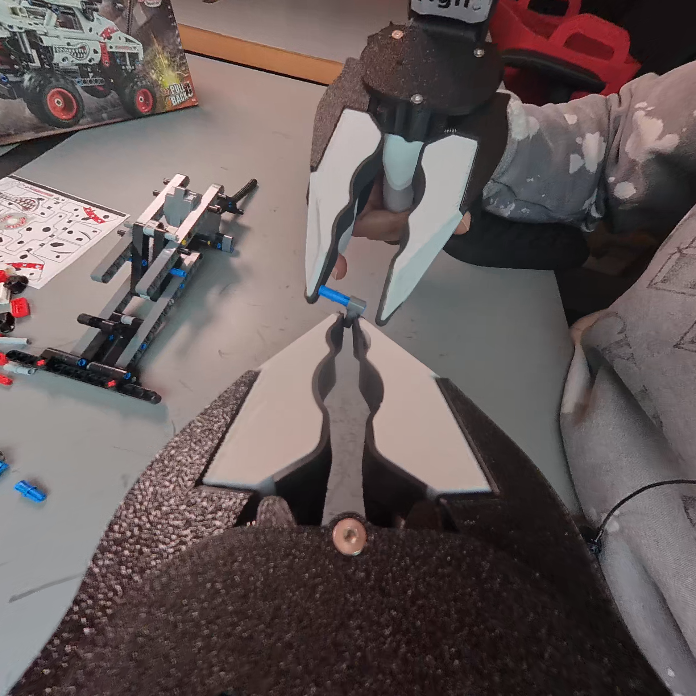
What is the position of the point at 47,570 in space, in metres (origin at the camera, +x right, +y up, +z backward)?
(-0.153, -0.113, -0.149)

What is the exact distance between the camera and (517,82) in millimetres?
697

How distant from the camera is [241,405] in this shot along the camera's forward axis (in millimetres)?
84

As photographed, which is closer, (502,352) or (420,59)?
(420,59)

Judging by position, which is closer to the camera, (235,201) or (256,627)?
(256,627)

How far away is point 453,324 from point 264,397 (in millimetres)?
221

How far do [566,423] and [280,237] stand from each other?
0.300 metres

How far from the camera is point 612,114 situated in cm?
26.8

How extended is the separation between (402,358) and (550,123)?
0.982 ft

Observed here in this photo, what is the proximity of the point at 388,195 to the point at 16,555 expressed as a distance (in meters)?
0.290

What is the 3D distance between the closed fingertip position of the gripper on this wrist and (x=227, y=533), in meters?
0.113

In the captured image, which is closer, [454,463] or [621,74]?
[454,463]

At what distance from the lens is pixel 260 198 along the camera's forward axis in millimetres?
330

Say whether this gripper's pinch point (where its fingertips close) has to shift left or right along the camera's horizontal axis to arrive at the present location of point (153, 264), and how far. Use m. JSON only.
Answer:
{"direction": "left", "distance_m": 0.138}

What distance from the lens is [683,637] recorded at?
0.142m

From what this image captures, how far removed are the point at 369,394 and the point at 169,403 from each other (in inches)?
6.40

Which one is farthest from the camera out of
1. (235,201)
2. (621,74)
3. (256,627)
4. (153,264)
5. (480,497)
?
(621,74)

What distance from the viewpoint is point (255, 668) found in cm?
3.8

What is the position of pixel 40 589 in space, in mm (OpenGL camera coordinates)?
(-152, -120, -145)

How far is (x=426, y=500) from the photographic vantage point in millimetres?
63

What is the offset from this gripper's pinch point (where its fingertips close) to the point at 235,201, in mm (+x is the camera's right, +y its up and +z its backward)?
(-114, 135, -143)

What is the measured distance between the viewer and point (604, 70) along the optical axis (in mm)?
662

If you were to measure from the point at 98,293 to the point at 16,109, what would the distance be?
0.258 meters

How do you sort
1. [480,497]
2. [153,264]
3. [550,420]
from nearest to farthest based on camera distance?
[480,497] → [153,264] → [550,420]

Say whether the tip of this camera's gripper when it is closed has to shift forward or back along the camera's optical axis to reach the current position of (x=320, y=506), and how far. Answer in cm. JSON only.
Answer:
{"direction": "forward", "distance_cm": 2.6}

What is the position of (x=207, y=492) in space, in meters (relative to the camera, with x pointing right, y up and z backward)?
(-0.030, -0.031, -0.062)

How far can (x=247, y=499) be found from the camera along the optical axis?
6.1cm
